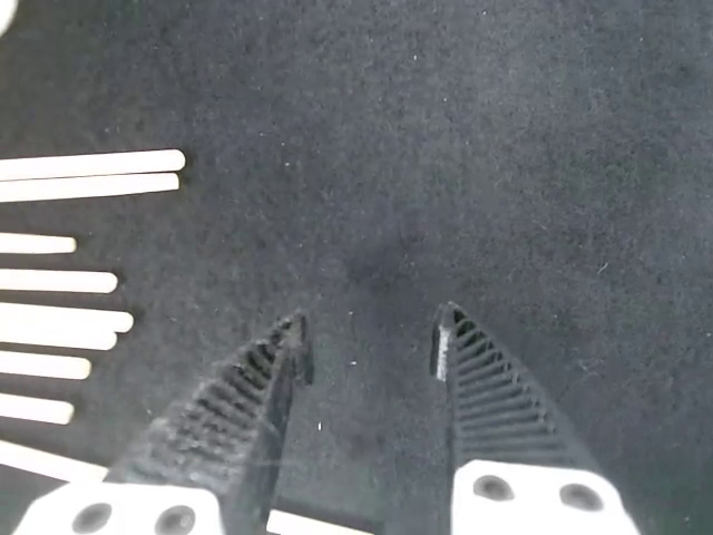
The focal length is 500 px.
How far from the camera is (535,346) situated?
0.16 metres

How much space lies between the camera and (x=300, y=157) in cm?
15.4

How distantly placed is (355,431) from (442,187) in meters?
0.08

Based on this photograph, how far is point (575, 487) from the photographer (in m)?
0.08

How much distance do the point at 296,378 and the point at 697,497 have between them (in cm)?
13.7

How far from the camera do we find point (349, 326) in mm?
156

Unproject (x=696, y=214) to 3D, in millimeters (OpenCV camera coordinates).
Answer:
(108, -14, 157)

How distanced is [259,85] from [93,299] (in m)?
0.08

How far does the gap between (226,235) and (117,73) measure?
0.191 ft

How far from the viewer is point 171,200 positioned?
15.3cm

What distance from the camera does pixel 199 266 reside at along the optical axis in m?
0.15

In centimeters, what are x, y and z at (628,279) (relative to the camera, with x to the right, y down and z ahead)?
(8.7, 0.6, 15.8)

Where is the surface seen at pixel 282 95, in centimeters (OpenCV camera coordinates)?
(-2.0, -5.0, 15.4)

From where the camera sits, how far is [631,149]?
6.16 inches

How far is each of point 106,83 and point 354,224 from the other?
86 millimetres

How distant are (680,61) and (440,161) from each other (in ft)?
0.26

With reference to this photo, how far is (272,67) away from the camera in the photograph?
15.3 cm

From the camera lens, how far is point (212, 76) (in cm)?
15.3
